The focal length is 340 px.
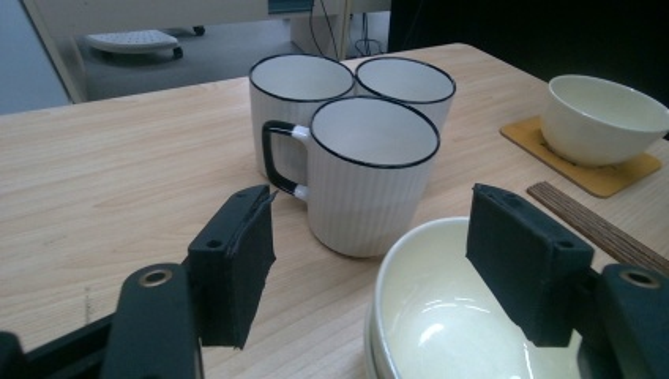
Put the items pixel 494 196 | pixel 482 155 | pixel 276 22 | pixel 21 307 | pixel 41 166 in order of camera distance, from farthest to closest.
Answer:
pixel 276 22, pixel 482 155, pixel 41 166, pixel 21 307, pixel 494 196

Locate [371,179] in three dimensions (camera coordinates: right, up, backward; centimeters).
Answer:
(2.2, 0.6, -20.8)

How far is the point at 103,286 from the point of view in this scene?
0.23 metres

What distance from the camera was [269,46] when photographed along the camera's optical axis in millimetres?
1987

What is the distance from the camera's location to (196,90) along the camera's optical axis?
43.4cm

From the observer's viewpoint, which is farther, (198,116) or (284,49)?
(284,49)

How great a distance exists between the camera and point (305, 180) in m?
0.29

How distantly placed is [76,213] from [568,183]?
467 millimetres

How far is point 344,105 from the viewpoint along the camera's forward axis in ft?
0.84

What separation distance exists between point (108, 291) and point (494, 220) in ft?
0.81

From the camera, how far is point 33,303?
218mm

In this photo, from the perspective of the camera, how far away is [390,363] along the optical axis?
125mm

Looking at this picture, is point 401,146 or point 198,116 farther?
point 198,116

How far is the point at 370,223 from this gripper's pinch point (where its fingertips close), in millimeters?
124

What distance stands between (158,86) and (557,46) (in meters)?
1.58

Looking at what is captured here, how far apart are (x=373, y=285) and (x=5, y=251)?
265 millimetres

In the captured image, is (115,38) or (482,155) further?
(115,38)

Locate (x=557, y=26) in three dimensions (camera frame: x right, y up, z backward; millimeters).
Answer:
(683, 502, -1043)

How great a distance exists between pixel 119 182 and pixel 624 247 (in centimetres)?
44.9

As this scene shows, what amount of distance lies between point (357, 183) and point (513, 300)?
13.9 centimetres

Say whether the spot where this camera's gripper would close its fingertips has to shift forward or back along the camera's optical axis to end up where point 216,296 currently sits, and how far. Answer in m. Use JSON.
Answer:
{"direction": "back", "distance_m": 0.044}

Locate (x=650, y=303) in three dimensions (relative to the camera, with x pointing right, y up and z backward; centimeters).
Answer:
(5.1, -1.8, -5.5)

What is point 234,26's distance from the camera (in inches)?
84.96

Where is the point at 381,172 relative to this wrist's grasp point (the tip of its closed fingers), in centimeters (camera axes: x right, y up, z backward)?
(1.8, 1.7, -9.1)

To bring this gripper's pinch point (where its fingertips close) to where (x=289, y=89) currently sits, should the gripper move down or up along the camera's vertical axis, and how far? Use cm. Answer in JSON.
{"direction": "up", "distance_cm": 10.0}

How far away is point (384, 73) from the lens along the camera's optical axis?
32.1cm

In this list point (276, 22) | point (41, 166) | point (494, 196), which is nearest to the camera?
point (494, 196)
